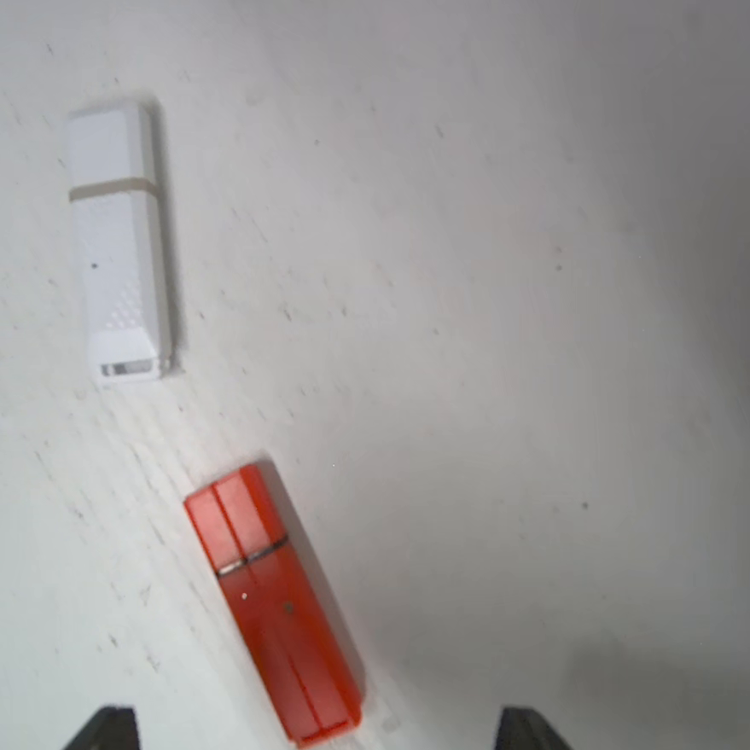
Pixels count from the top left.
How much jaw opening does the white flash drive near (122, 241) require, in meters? 0.019 m.
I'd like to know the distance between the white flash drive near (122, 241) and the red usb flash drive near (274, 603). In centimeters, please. 7.6 cm.
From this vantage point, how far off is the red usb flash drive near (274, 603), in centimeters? 11.7 cm.
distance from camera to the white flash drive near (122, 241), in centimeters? 11.8 cm.
